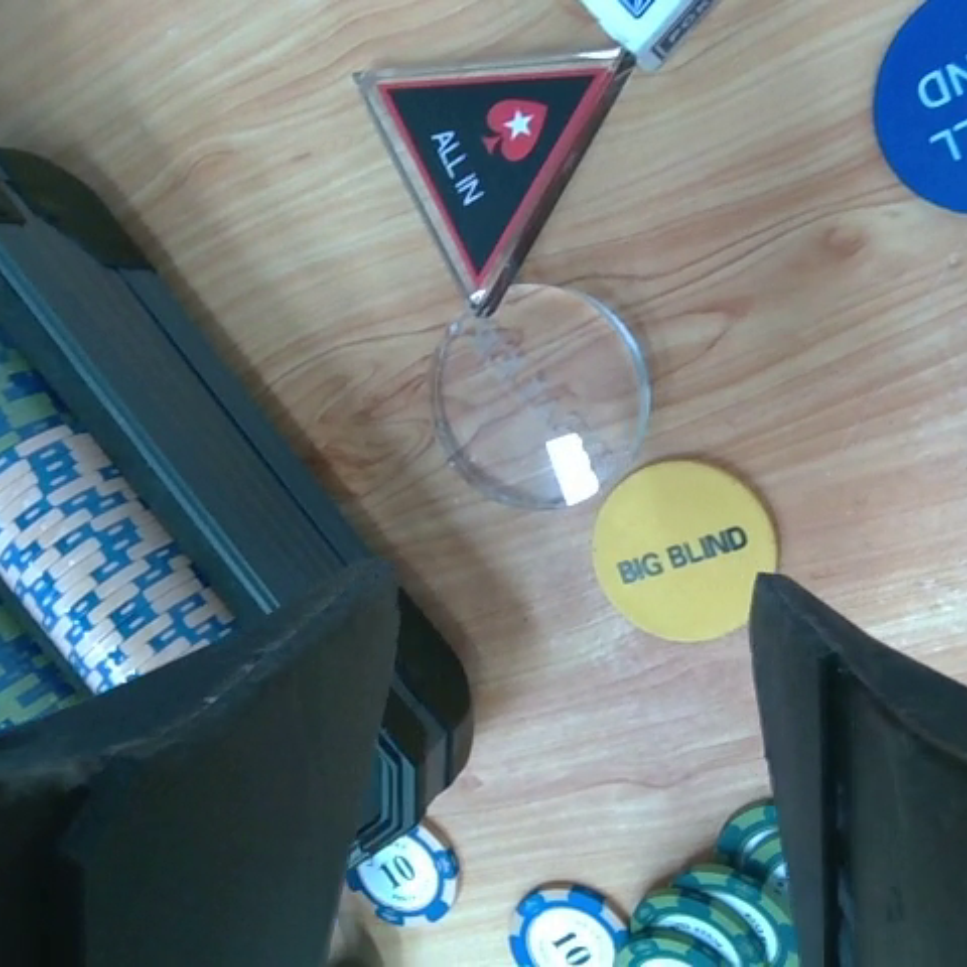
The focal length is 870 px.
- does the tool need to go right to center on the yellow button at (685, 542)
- Yes
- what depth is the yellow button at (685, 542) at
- 22.0 cm
